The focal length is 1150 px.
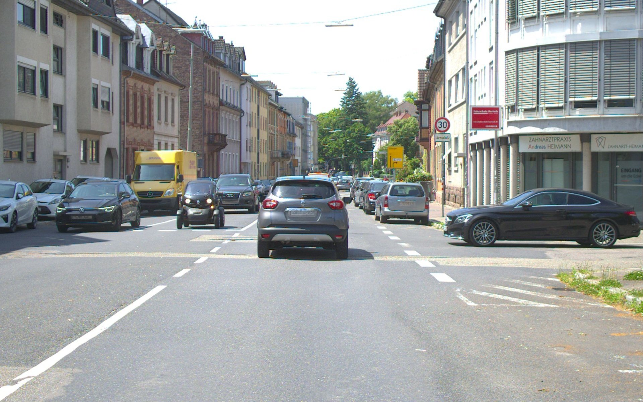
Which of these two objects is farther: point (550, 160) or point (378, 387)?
point (550, 160)

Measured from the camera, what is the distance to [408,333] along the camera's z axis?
11.0m

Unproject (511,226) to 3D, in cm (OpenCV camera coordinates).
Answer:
(451, 68, 2688)

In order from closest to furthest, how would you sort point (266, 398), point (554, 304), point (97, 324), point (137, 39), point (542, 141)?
point (266, 398), point (97, 324), point (554, 304), point (542, 141), point (137, 39)

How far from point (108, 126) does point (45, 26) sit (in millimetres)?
11062

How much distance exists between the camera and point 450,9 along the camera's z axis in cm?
5919

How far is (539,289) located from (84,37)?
44298mm

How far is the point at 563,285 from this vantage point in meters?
16.7

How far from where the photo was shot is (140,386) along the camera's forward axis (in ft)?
27.1

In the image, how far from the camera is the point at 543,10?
112ft

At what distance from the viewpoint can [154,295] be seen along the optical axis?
46.8 ft

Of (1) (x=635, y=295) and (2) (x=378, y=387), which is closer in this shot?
(2) (x=378, y=387)

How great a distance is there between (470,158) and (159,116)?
29010 mm

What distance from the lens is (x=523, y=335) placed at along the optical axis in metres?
11.1

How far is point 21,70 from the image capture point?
4605cm

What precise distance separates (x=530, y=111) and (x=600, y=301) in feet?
69.5

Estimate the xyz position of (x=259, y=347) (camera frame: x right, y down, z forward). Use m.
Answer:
(-0.53, 1.33, 10.19)

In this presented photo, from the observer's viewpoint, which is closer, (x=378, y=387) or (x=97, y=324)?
(x=378, y=387)

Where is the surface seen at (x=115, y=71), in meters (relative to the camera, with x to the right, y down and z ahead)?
(-10.77, -6.59, 60.49)

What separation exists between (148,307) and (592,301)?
18.2 ft

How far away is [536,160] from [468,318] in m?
24.1

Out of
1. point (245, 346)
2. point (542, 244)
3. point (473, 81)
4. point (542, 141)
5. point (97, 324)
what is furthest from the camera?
point (473, 81)

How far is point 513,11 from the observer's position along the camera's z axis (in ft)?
122
